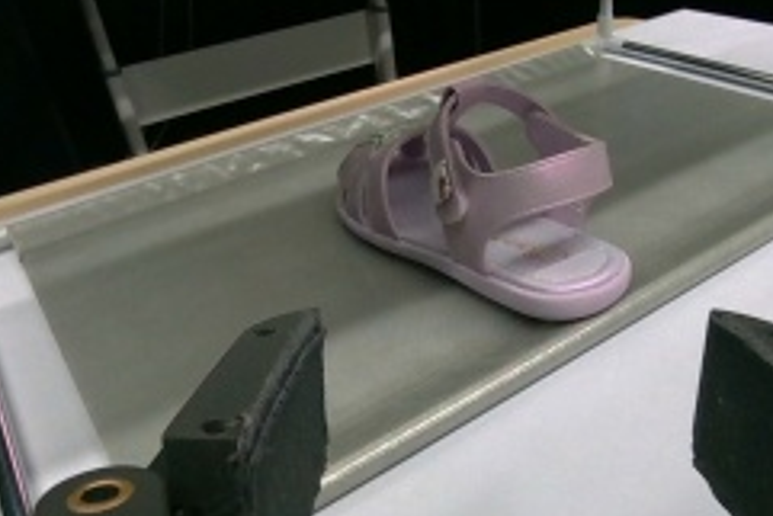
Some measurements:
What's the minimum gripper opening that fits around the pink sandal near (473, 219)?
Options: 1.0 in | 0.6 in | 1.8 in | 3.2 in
3.2 in
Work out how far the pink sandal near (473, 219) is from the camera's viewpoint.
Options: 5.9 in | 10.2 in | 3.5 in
10.2 in
